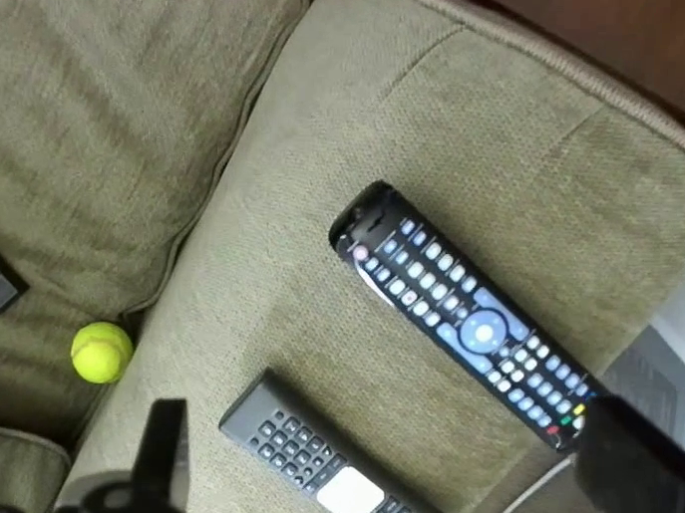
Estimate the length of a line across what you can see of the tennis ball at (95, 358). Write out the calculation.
True size ≈ 6.6 cm
Endpoints: (83, 378), (116, 325)
Size in pixels = √((116 - 83)² + (378 - 325)²) = 62 px
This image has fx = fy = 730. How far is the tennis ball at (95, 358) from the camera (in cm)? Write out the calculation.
Distance from the camera = focal length · true size / size in pixels = 730 · 6.6 / 62 = 77.7 cm
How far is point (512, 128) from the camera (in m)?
0.428
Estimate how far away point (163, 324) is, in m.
0.595
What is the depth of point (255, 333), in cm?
49.7
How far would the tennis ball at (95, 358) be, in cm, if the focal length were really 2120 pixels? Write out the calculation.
Distance from the camera = focal length · true size / size in pixels = 2120 · 6.6 / 62 = 225.7 cm
